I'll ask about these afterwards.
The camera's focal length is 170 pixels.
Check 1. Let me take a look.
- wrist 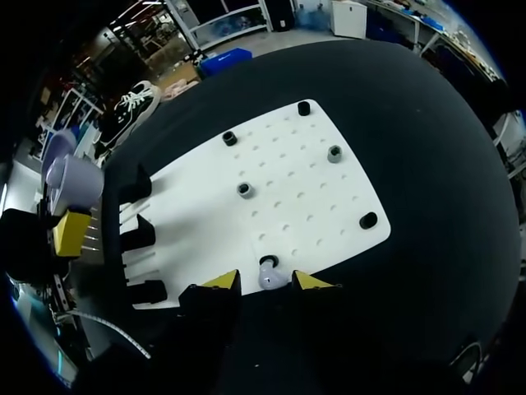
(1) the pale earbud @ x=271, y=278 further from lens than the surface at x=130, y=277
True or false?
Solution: False
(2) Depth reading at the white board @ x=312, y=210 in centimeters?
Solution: Around 13.1 centimetres
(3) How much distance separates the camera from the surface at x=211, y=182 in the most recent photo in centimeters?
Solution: Around 15.9 centimetres
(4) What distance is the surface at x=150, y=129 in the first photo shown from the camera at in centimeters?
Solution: Around 23.7 centimetres
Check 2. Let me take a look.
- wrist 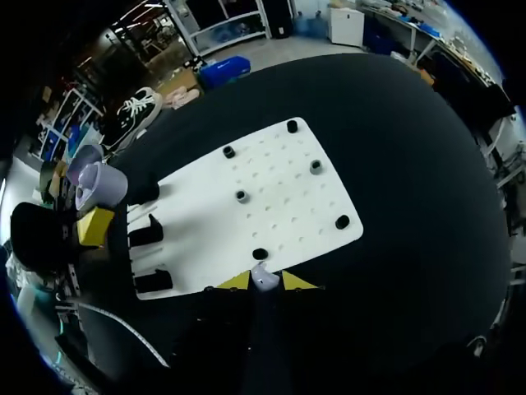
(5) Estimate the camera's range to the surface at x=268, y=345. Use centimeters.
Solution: Around 13.8 centimetres
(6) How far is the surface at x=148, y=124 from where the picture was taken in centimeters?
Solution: Around 49.1 centimetres
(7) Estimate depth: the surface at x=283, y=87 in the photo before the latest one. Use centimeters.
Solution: Around 18.3 centimetres
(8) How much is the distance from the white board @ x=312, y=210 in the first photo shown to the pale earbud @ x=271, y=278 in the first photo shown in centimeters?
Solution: Around 6.2 centimetres
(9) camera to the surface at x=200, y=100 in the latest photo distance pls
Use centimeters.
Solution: Around 26.8 centimetres
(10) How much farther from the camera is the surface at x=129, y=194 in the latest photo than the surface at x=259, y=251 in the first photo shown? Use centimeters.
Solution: 5.4 centimetres
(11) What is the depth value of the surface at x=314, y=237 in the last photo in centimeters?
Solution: Around 15.4 centimetres
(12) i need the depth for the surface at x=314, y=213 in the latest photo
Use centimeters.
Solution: Around 15.9 centimetres
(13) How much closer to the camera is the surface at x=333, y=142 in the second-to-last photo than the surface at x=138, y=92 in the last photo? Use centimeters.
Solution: 32.1 centimetres
